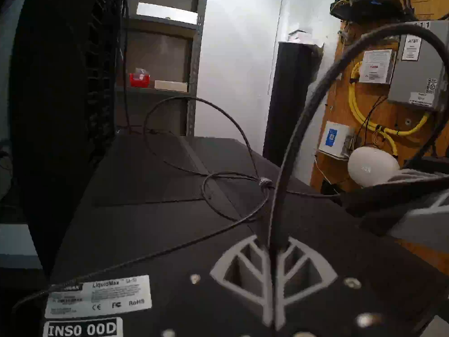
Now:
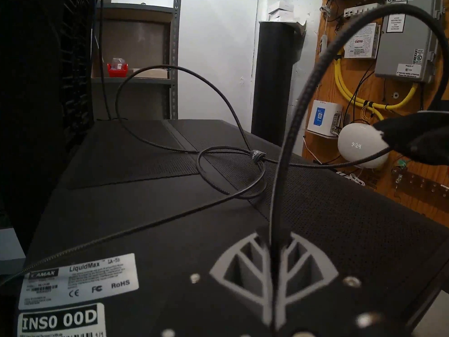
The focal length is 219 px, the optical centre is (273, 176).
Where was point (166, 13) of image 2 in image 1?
[190, 29]
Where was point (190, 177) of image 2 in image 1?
[201, 202]
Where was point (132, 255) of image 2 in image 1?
[147, 276]
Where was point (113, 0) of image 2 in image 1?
[138, 12]
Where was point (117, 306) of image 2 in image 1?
[133, 321]
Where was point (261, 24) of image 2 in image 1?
[280, 44]
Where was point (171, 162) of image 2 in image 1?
[185, 185]
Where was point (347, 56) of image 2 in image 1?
[362, 80]
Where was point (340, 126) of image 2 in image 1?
[351, 149]
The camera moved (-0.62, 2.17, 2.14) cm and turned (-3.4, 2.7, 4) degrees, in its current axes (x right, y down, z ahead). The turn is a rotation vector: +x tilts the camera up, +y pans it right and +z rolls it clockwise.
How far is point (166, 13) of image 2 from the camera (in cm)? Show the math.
Same point in image 1: (190, 29)
Lens distortion: too large to triangulate
Depth ≈ 105.3 cm
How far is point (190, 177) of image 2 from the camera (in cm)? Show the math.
Same point in image 1: (201, 202)
Lens distortion: small
Corrected for the turn = (201, 202) rotated by (3.4, -2.7, -4) degrees = (191, 195)
Shift in y = 195 − 177 = 18 px
Pixels from centre = 195 − 176 = 19 px
Depth = (focal length × move down − pixels from centre × move ahead) ÷ shift = (219 × 2.17 − 19 × 2.14) ÷ 18 = (475.23 − 40.66) ÷ 18 = 434.57 ÷ 18 = 24.1 cm
